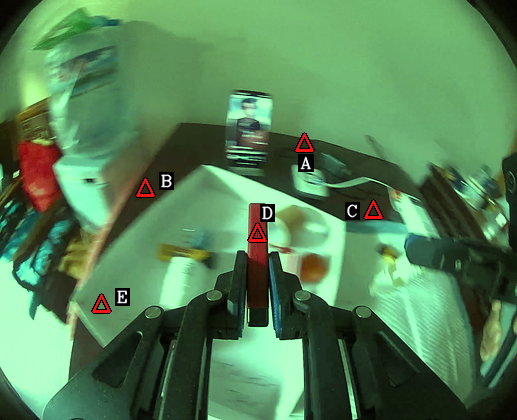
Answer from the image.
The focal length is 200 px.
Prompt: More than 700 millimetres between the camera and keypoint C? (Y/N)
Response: N

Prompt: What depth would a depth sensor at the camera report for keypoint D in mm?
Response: 120 millimetres

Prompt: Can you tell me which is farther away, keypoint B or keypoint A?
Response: keypoint A

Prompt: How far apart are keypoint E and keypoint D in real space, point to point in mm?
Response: 223 millimetres

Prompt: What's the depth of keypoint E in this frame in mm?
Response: 170 millimetres

